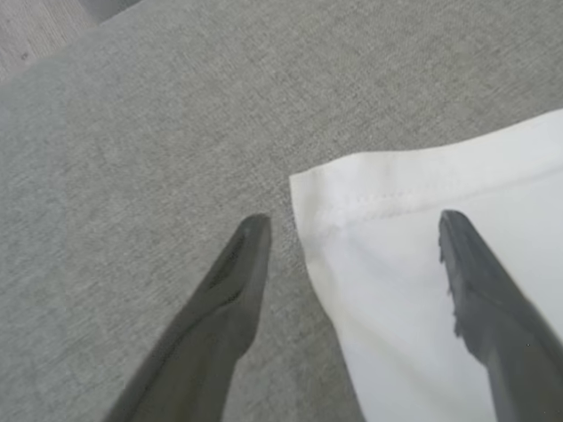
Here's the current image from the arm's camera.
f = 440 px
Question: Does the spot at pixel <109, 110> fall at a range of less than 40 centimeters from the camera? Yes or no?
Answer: yes

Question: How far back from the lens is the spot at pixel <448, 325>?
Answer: It's roughly 10.3 centimeters from the lens.

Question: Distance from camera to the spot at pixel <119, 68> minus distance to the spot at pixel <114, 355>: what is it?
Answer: My estimate is 3.8 centimeters.

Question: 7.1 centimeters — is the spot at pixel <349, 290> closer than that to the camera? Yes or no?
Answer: no

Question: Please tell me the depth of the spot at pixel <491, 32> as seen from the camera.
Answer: 12.5 centimeters from the camera.

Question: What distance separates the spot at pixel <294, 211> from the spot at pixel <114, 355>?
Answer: My estimate is 6.0 centimeters.

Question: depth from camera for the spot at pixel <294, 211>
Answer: It's roughly 12.2 centimeters from the lens.

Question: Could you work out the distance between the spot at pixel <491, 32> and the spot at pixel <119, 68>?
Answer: Estimated: 12.7 centimeters.

